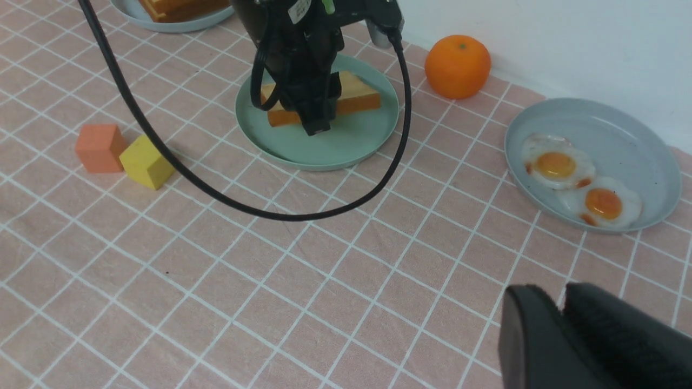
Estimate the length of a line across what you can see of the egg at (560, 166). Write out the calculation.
True span ≈ 8.4 cm
Endpoints: (525, 140), (585, 185)
Span in pixels = √((585 − 525)² + (185 − 140)²) = 75 px
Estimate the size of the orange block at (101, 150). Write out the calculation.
True span ≈ 5.0 cm
Endpoints: (101, 124), (101, 173)
Span in pixels = 173 − 124 = 49 px
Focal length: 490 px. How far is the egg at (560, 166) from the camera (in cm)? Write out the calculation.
Distance = focal length × true span ÷ span in pixels = 490 × 8.4 ÷ 75 = 54.9 cm
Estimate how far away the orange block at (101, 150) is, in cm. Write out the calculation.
Distance = focal length × true span ÷ span in pixels = 490 × 5.0 ÷ 49 = 50.0 cm
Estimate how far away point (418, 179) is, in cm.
53.6
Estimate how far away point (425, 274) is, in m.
0.466
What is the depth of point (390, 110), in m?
0.582
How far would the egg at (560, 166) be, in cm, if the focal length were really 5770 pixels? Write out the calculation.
Distance = focal length × true span ÷ span in pixels = 5770 × 8.4 ÷ 75 = 646.2 cm
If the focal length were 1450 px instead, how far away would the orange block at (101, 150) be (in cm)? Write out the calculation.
Distance = focal length × true span ÷ span in pixels = 1450 × 5.0 ÷ 49 = 148.0 cm
